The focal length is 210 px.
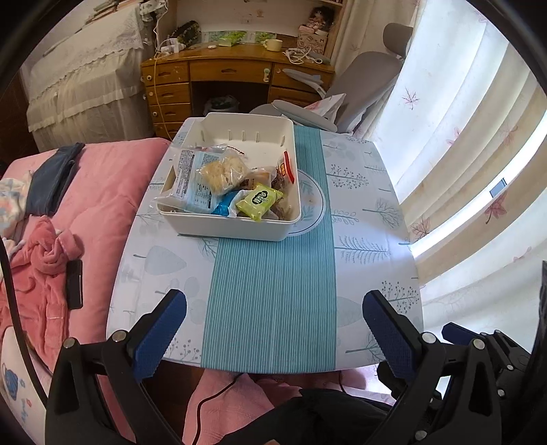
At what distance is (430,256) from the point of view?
1.334 ft

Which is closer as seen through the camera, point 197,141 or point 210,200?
point 210,200

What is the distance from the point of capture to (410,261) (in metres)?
0.447

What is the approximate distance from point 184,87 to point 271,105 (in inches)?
23.10

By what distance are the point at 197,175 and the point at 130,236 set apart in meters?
0.209

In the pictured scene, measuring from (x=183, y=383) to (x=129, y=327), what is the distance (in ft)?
2.396

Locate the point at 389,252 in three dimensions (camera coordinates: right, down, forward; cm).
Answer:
(28.1, 4.8, 44.9)

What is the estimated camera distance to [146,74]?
34.13 inches

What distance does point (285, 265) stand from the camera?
15.71 inches

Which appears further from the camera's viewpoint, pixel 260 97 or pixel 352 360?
pixel 260 97

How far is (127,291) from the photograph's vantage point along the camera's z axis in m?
0.324

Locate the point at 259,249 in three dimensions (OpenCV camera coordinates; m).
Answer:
(-0.026, 0.033, 0.408)

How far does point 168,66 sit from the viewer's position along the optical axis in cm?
86.1

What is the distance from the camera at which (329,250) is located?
0.428m

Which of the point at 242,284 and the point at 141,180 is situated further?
the point at 141,180

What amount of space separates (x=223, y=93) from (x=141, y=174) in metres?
1.262

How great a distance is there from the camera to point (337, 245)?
1.430 feet

